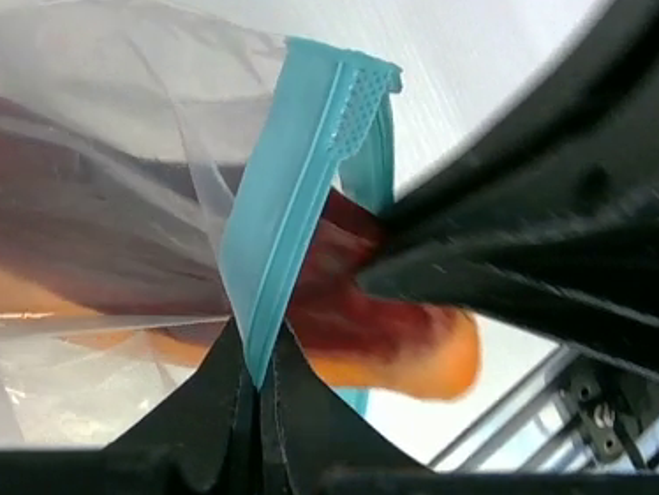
depth at pixel [173, 148] - 0.311 m
pixel [578, 184] camera depth - 0.126 m
depth at pixel [376, 326] - 0.192 m
depth reading for pixel [11, 62] - 0.277 m
pixel [416, 295] distance from lens - 0.178 m
pixel [555, 434] z distance from camera - 0.442 m
camera depth of pixel [73, 66] - 0.289 m
